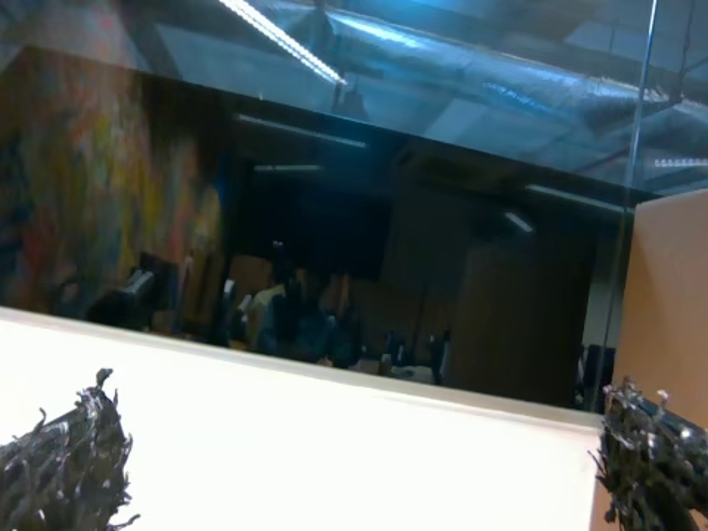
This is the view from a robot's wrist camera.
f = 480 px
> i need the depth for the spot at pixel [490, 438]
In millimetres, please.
Approximately 809 mm.
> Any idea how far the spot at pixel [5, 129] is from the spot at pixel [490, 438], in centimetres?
Looks like 105.2 cm.
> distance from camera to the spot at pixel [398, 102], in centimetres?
About 101.6 cm from the camera.
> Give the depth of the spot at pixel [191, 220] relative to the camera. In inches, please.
About 35.4 in.
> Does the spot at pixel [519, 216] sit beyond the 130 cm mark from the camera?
no
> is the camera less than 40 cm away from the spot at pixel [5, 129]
no
